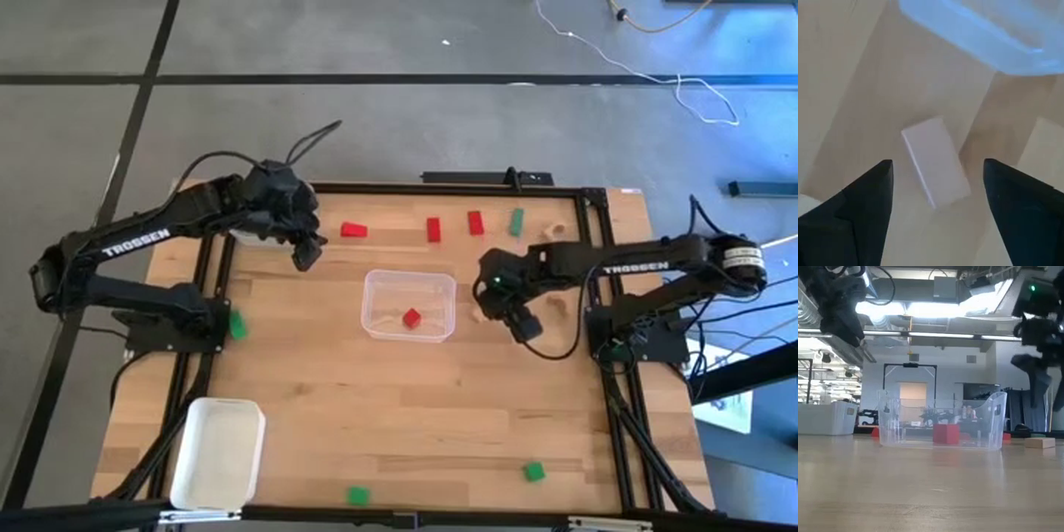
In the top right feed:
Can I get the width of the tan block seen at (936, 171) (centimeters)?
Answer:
3.5
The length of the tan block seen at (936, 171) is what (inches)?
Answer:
2.6
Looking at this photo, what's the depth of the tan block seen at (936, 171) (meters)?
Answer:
0.177
